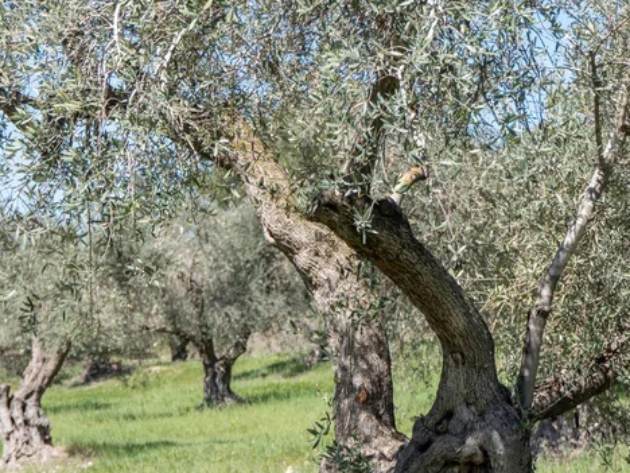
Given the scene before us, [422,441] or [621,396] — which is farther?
[621,396]

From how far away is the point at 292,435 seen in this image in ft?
140

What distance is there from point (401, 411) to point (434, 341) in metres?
14.7

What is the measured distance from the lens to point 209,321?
5857cm

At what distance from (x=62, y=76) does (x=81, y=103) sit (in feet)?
3.01

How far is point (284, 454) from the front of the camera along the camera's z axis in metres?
36.3

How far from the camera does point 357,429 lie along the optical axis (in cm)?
1291

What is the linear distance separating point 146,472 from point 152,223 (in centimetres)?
2513

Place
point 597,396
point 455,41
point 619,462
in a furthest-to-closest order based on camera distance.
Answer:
1. point 619,462
2. point 597,396
3. point 455,41

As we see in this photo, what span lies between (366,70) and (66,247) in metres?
3.96

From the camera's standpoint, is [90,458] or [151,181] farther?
[90,458]

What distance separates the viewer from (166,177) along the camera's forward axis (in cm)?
1090

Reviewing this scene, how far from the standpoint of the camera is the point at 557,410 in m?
13.4

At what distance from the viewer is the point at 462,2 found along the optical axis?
30.7ft

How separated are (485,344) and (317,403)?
44381mm

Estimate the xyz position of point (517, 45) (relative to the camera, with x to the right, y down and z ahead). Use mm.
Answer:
(1005, -948, 10235)

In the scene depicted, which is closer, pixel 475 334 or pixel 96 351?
pixel 475 334

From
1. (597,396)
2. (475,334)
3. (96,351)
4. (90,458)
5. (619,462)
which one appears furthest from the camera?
(96,351)

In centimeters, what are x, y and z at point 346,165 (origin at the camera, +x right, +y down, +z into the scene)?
(14, -32, 920)

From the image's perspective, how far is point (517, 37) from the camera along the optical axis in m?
9.63

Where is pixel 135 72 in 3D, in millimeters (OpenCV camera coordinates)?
(-853, -780, 9767)

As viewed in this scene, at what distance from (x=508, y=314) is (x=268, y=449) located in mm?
23305

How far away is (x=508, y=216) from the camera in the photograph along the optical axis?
15242mm
